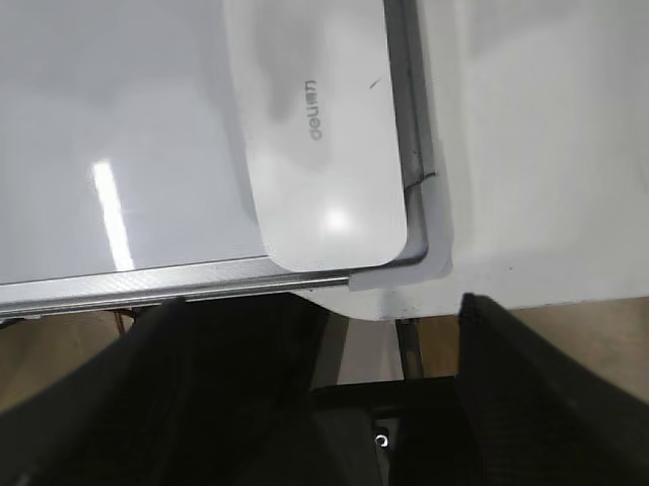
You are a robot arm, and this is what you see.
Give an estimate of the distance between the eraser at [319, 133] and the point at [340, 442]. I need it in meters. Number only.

0.178

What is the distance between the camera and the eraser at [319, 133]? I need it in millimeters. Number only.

204

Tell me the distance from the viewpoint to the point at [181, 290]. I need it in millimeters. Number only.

263

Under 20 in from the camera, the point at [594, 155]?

Yes

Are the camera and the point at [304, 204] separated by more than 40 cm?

No

